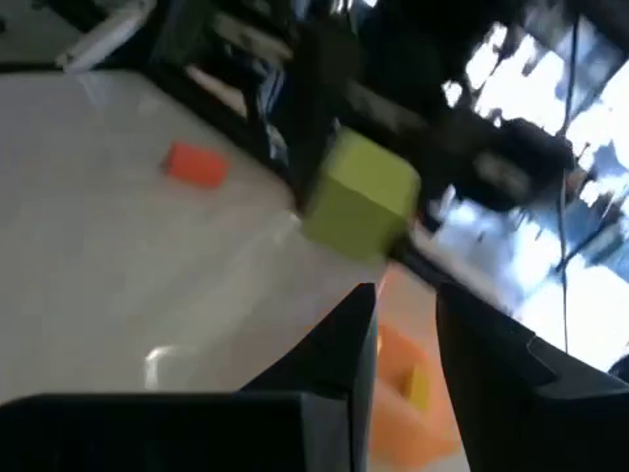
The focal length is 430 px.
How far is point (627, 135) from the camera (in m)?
3.473
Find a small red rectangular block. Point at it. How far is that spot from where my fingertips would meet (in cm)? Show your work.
Where the fingertips would meet: at (416, 304), depth: about 10.9 cm
Small red rectangular block: at (195, 164), depth: about 48.0 cm
Ahead = object depth - fingertip depth = 48.0 - 10.9 = 37.1 cm
Right of the fingertips: about -21.2 cm
Down from the fingertips: about -9.4 cm
Total distance = sqrt(ahead^2 + right^2 + down^2) = sqrt(37.1^2 + (-21.2)^2 + (-9.4)^2) = 43.8 cm
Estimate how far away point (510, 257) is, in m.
3.600
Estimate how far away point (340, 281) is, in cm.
51.9
